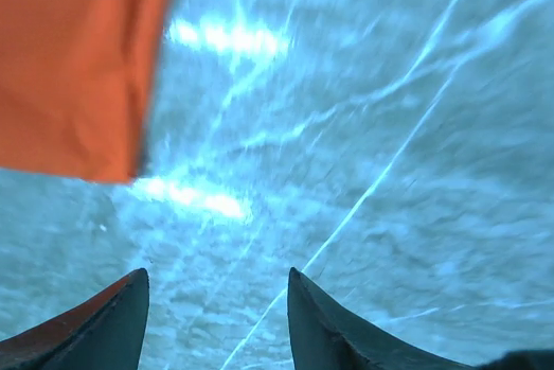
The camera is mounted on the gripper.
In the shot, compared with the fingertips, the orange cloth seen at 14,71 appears higher.
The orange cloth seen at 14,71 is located 203 millimetres from the end effector's fingertips.
